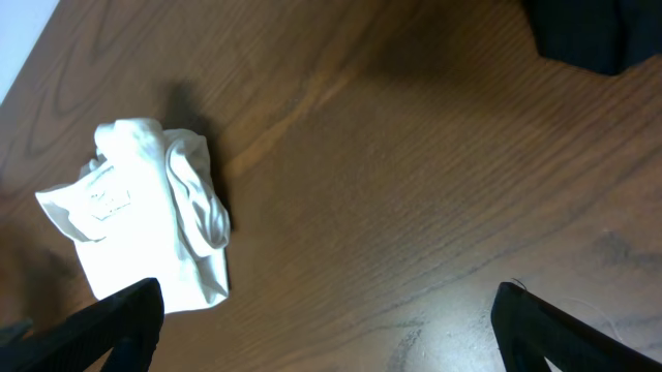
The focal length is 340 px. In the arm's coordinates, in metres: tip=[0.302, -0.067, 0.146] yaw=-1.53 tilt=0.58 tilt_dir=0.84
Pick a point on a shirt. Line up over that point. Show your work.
Shirt: at (145, 216)
Going straight down, the gripper lands at: (425, 227)
Gap right in the picture ≈ -0.210 m
Gap up in the picture ≈ 0.003 m
Picture right, in the arm's axes = (cos(yaw), sin(yaw)) = (cos(-1.53), sin(-1.53)) = (0.041, -0.999)
Picture up, in the arm's axes = (-sin(yaw), cos(yaw)) = (0.999, 0.041)
Move = gap right × picture right + gap up × picture up = -0.210 × (0.041, -0.999) + 0.003 × (0.999, 0.041) = (-0.006, 0.210) m
Goal = tip + move = (0.302, -0.067) + (-0.006, 0.210) = (0.296, 0.143) m
Length of the move = √((-0.006)² + 0.210²) = 0.210 m
Lined up to begin with (within 0.02 m)? 0.210 ≥ 0.02, so no
